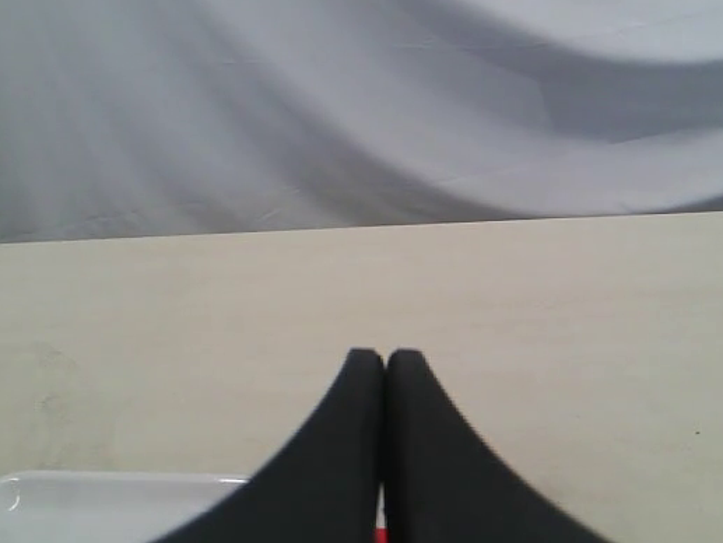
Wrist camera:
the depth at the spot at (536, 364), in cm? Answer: 50.5 centimeters
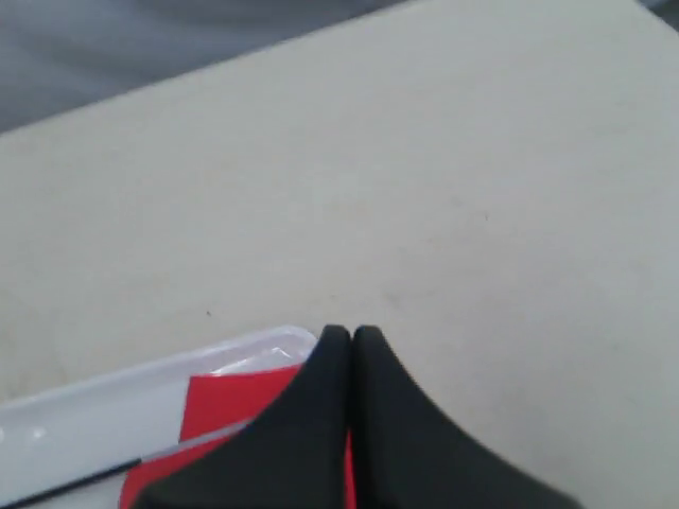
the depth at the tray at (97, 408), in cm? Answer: 38.7 centimeters
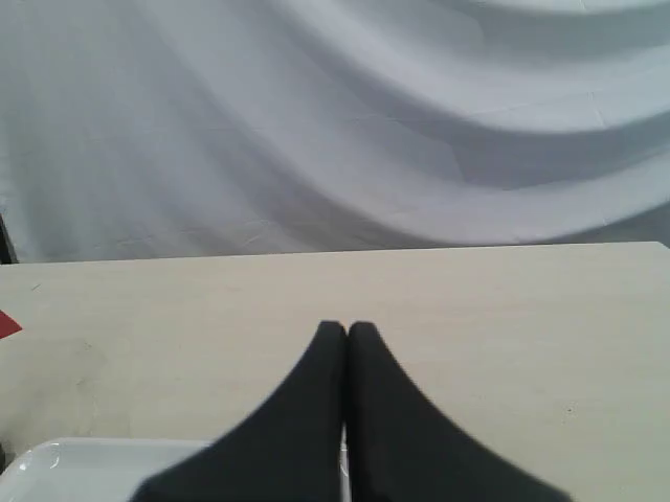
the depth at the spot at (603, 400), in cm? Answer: 43.7 centimeters
